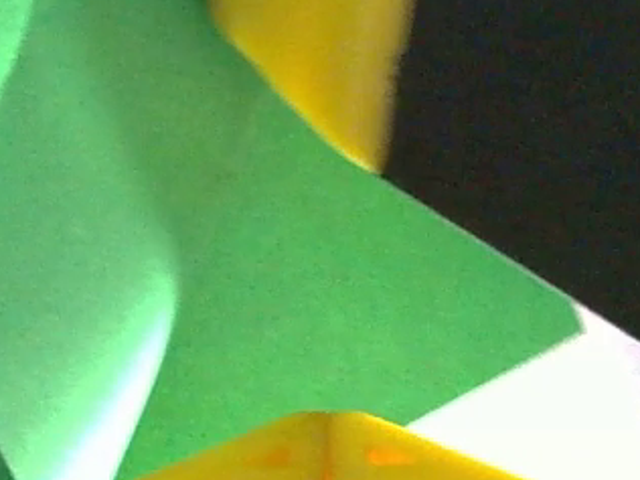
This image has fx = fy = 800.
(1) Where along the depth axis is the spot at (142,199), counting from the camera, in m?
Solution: about 0.111m
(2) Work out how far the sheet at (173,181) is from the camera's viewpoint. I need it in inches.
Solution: about 4.4in
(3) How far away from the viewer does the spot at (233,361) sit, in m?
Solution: about 0.130m
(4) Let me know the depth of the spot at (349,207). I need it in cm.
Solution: about 13.1cm
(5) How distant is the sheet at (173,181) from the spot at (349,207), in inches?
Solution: about 1.2in
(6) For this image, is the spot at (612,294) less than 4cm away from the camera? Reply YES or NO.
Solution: NO
